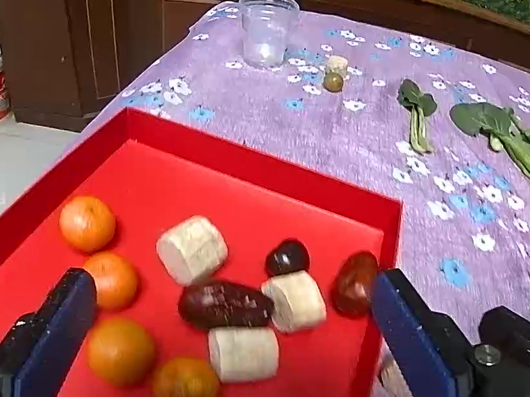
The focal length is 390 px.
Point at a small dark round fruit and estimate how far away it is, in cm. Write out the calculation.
Location: (288, 258)
Edges: (265, 260), (307, 253)
Apparent size = √((307 - 265)² + (260 - 253)²) = 43 px
Real size ≈ 2.7 cm
Distance from the camera = focal length × real size / apparent size = 390 × 2.7 / 43 = 24.5 cm
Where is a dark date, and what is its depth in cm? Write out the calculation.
Location: (225, 304)
Edges: (177, 306), (270, 301)
Apparent size = √((270 - 177)² + (306 - 301)²) = 93 px
Real size ≈ 4.9 cm
Distance from the camera = focal length × real size / apparent size = 390 × 4.9 / 93 = 20.5 cm
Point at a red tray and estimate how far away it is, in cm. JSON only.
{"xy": [262, 162], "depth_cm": 29.3}
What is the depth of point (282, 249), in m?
0.237
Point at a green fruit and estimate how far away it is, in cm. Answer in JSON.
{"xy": [334, 81], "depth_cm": 45.0}
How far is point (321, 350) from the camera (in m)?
0.206
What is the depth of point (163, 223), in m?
0.268
